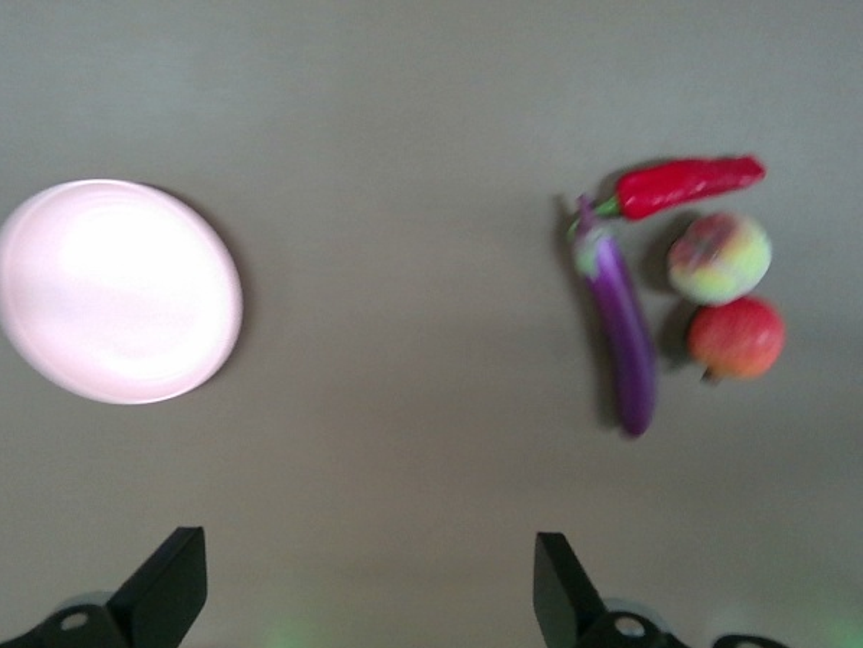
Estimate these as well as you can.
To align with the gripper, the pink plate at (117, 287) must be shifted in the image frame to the right.
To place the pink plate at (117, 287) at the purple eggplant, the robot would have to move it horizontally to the right in the image.
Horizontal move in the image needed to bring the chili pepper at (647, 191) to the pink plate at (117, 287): left.
